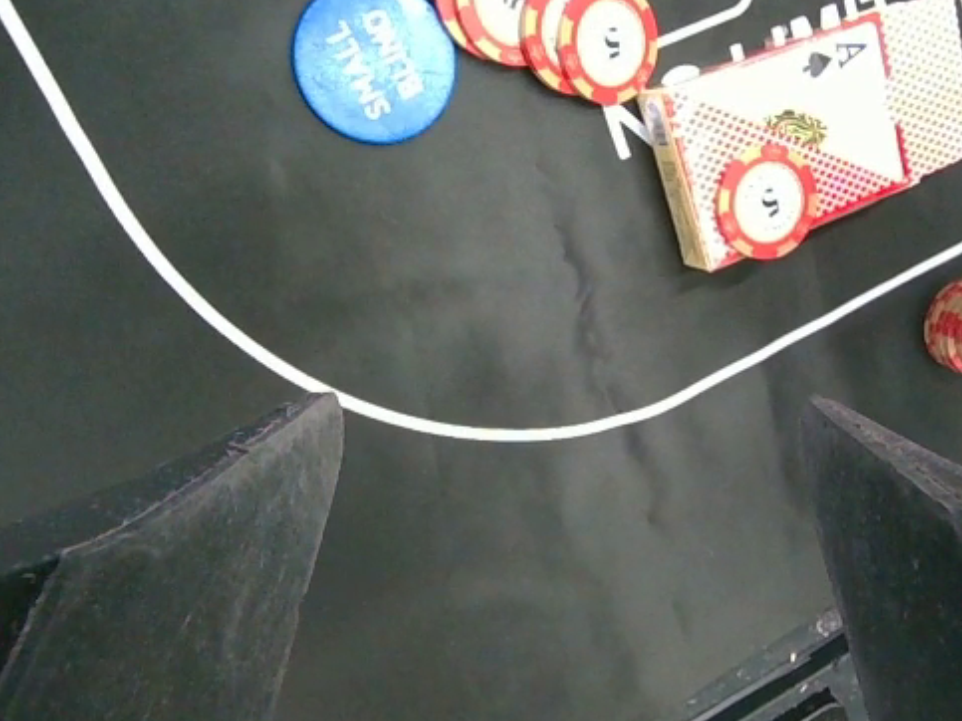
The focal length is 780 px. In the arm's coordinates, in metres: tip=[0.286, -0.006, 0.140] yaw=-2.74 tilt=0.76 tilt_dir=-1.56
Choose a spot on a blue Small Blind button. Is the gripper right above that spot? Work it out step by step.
Blue Small Blind button: pixel (373, 56)
Going straight down, the gripper lands at: (445, 306)
Gap right in the image ≈ -0.022 m
Gap up in the image ≈ 0.080 m
Image right, in the arm's axes = (cos(yaw), sin(yaw)) = (cos(-2.74), sin(-2.74)) = (-0.920, -0.391)
Image up, in the arm's axes = (-sin(yaw), cos(yaw)) = (0.391, -0.920)
Move = gap right · image right + gap up · image up = -0.022 · (-0.920, -0.391) + 0.080 · (0.391, -0.920) = (0.052, -0.065) m
New position = tip + move = (0.286, -0.006) + (0.052, -0.065) = (0.338, -0.071) m
Length of the move = √(0.052² + (-0.065)²) = 0.083 m
Lined up (within 0.02 m)? 0.083 ≥ 0.02, so no
